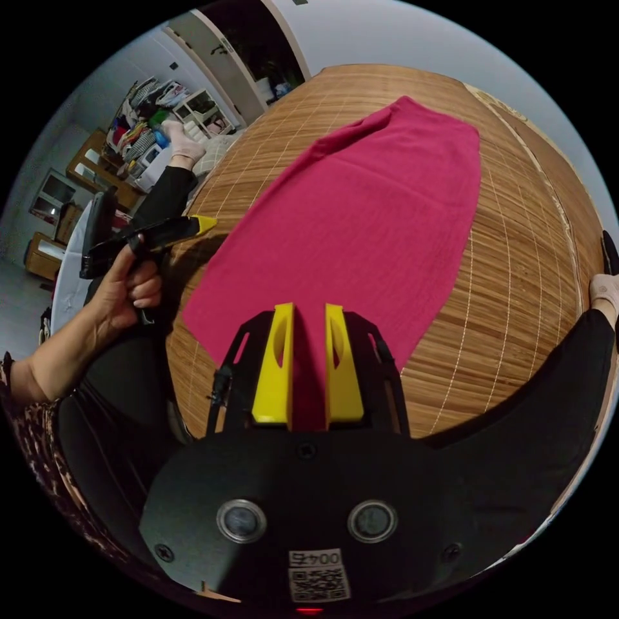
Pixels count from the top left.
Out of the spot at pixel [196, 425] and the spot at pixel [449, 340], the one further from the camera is the spot at pixel [196, 425].
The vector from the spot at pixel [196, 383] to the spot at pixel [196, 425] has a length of 3.7 inches.
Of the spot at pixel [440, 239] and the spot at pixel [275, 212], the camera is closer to the spot at pixel [440, 239].
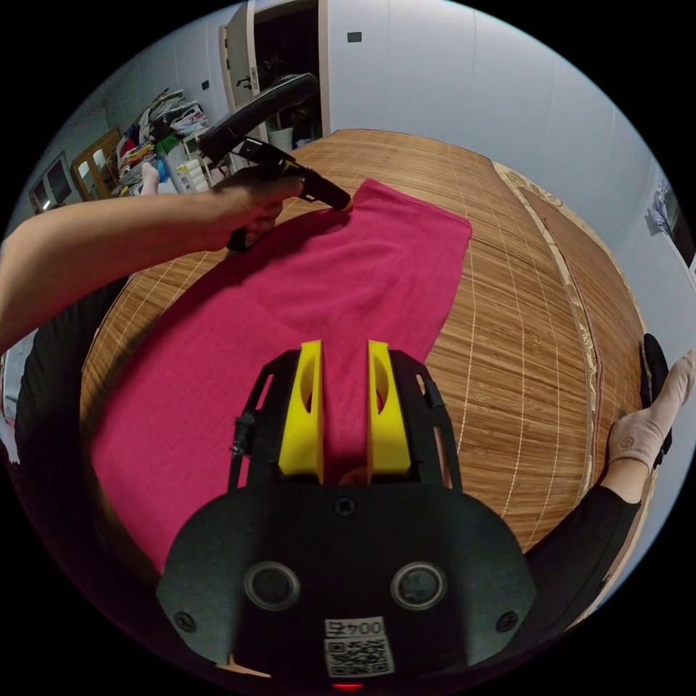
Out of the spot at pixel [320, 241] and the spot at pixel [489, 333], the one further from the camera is the spot at pixel [320, 241].
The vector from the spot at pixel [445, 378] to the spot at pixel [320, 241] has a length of 9.9 inches.
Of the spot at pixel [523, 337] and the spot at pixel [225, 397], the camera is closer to the spot at pixel [225, 397].
